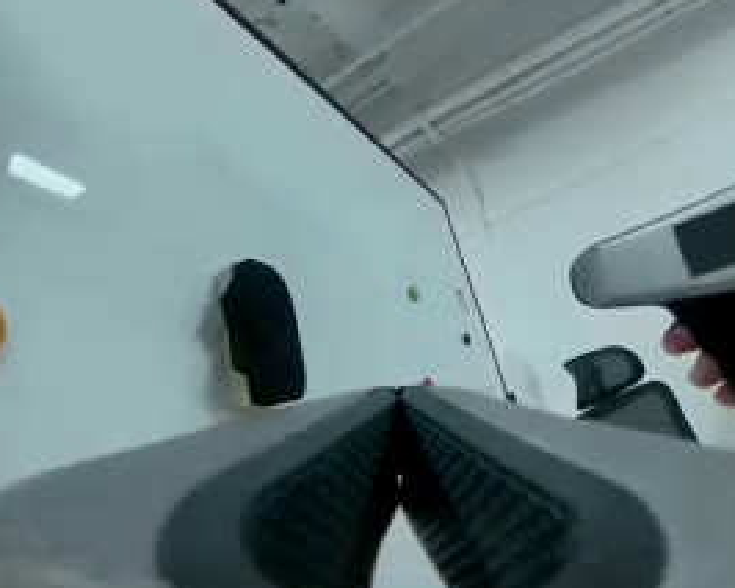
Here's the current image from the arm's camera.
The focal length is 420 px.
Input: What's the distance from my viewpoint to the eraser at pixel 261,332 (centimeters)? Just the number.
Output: 31.4
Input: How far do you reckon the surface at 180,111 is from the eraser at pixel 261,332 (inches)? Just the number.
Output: 8.5
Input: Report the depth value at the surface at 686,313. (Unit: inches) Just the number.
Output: 6.2
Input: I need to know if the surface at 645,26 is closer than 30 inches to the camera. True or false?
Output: false
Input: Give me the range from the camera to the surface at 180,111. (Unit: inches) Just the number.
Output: 13.4
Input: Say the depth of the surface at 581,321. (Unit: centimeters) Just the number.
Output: 235.5
